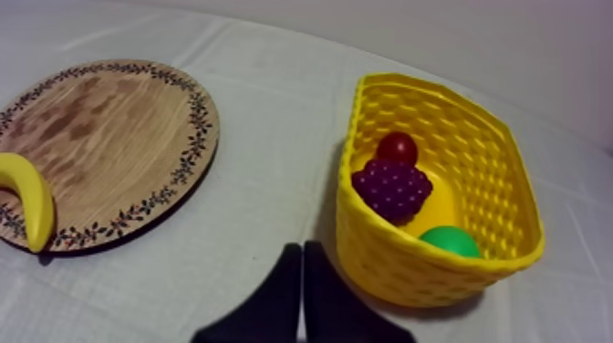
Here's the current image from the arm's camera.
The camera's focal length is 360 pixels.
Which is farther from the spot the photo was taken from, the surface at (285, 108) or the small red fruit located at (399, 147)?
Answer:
I'd go with the surface at (285, 108).
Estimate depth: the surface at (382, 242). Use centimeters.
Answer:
That's 21.8 centimeters.
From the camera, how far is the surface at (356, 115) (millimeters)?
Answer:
281 millimeters, roughly.
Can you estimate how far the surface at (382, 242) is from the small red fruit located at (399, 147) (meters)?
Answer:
Straight line: 0.175 meters.
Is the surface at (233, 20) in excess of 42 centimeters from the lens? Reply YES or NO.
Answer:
YES
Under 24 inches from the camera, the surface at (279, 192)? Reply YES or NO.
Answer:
YES
